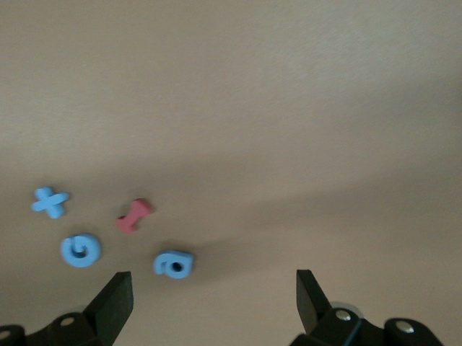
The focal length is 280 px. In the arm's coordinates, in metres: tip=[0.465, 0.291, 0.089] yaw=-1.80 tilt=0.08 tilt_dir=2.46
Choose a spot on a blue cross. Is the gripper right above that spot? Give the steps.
Blue cross: pixel (48, 202)
Going straight down, the gripper lands at: (223, 219)
Offset right in the picture ≈ -0.156 m
Offset up in the picture ≈ 0.020 m
Picture right, in the arm's axes = (cos(yaw), sin(yaw)) = (cos(-1.80), sin(-1.80)) = (-0.227, -0.974)
Picture up, in the arm's axes = (-sin(yaw), cos(yaw)) = (0.974, -0.227)
Move = offset right × picture right + offset up × picture up = -0.156 × (-0.227, -0.974) + 0.020 × (0.974, -0.227) = (0.055, 0.147) m
Goal = tip + move = (0.465, 0.291) + (0.055, 0.147) = (0.520, 0.438) m
Length of the move = √(0.055² + 0.147²) = 0.157 m
Lined up (within 0.02 m)? 0.157 ≥ 0.02, so no
